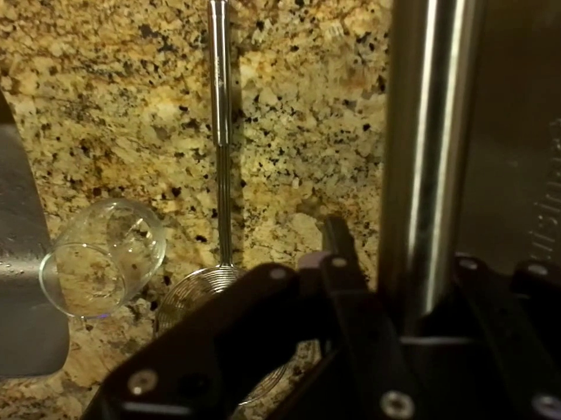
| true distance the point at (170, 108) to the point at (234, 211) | 114 millimeters |
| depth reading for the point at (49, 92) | 397 millimeters |
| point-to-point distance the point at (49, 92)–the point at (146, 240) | 161 millimeters |
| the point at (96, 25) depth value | 374 millimeters |
